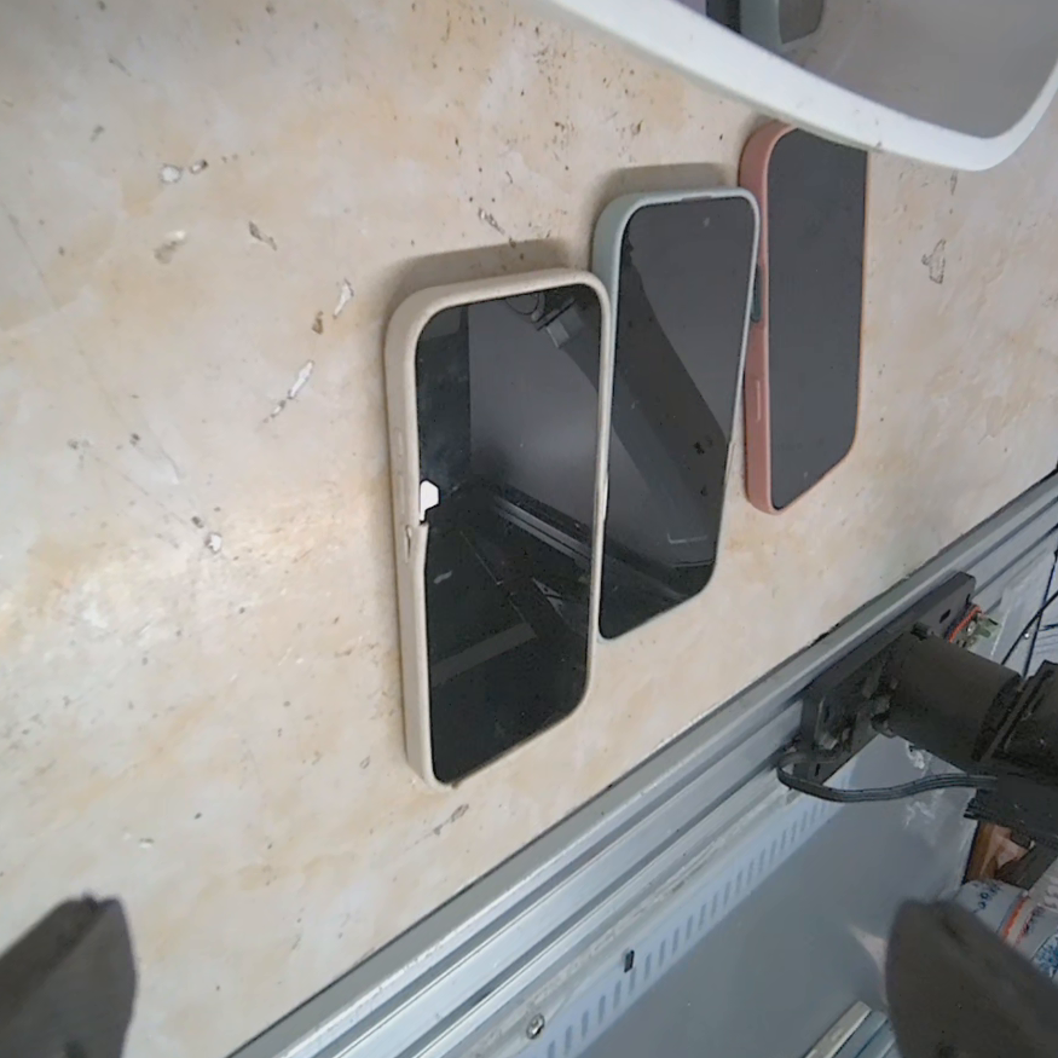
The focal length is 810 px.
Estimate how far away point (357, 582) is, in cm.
22.7
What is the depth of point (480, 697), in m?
0.258
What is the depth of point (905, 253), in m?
0.380
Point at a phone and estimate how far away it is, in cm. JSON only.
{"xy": [669, 242], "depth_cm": 25.7}
